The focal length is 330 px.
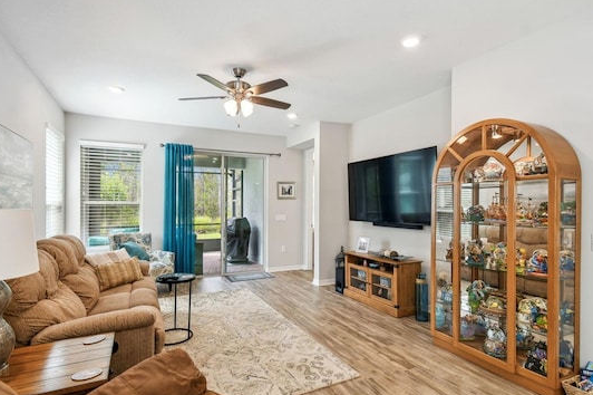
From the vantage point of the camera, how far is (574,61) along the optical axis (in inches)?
97.4

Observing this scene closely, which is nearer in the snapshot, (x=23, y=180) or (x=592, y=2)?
(x=592, y=2)

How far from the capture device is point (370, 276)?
4.41 meters

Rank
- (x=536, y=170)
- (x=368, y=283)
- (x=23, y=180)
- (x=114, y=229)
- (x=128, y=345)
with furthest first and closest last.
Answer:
(x=114, y=229) > (x=368, y=283) > (x=23, y=180) > (x=536, y=170) > (x=128, y=345)

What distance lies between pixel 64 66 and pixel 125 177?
94.7 inches

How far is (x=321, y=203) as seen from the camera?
543 cm

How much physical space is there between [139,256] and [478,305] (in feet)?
13.5

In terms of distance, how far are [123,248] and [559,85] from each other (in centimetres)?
506

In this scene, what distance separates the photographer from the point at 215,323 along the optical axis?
11.9 ft

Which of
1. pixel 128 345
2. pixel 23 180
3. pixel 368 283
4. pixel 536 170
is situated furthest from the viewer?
pixel 368 283

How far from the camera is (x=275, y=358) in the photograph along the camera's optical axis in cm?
281

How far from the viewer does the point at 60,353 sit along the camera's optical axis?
5.43 feet

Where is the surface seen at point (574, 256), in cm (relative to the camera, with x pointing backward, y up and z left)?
(-239, -42, -197)

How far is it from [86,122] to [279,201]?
351 cm

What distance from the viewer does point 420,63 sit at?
319cm

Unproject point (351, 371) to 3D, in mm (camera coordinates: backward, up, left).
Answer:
(-2603, -1388, -437)

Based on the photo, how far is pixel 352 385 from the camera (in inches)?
95.0

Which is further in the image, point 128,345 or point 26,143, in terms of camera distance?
point 26,143

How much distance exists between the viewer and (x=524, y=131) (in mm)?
2502

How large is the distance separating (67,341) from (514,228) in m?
3.09

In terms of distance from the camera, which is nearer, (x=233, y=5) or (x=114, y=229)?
(x=233, y=5)

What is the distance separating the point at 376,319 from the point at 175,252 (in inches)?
134

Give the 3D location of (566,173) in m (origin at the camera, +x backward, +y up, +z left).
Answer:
(-2.33, 0.16, -1.86)
